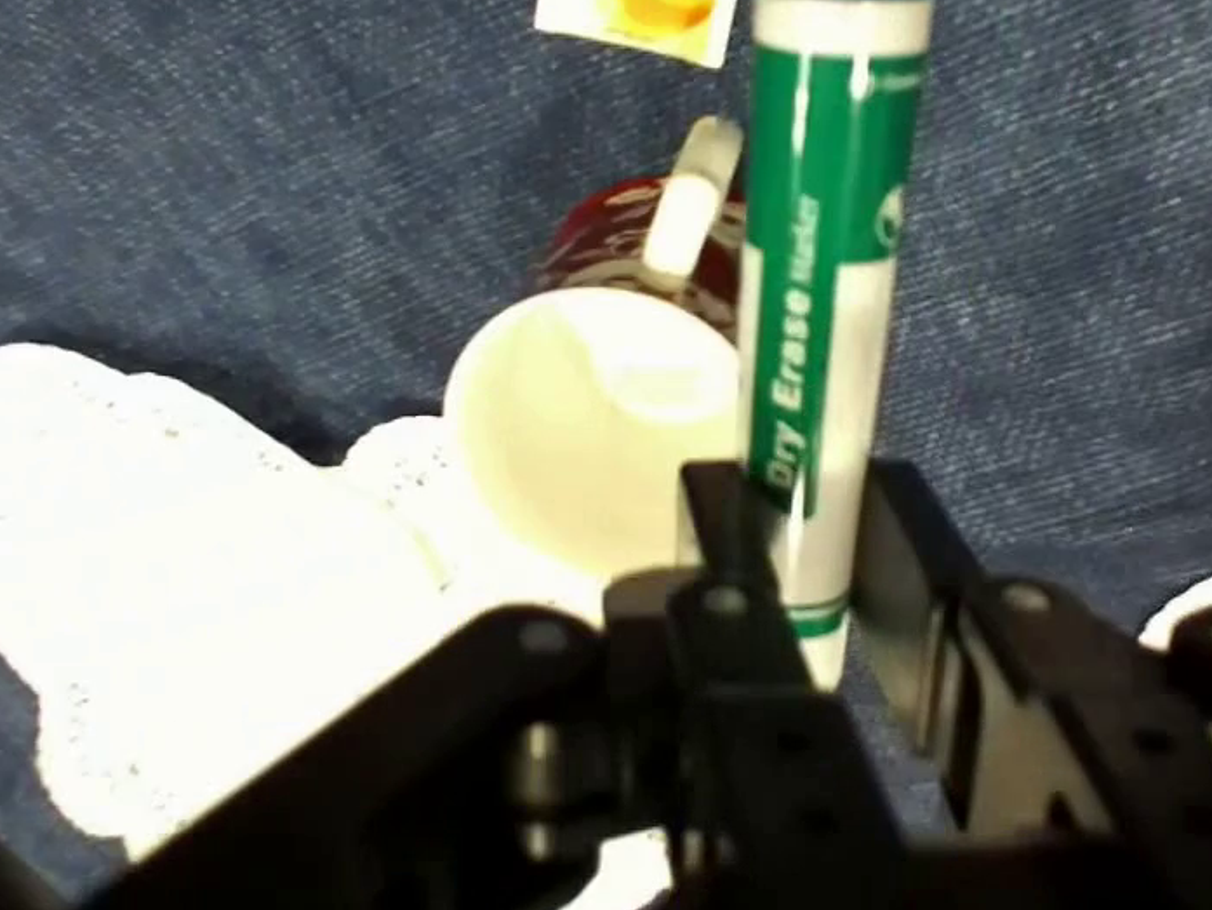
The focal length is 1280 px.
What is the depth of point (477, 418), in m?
0.342
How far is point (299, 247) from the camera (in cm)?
43.2
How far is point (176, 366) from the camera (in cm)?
47.3
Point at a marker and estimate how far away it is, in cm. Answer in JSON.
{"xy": [844, 13], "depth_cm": 14.0}
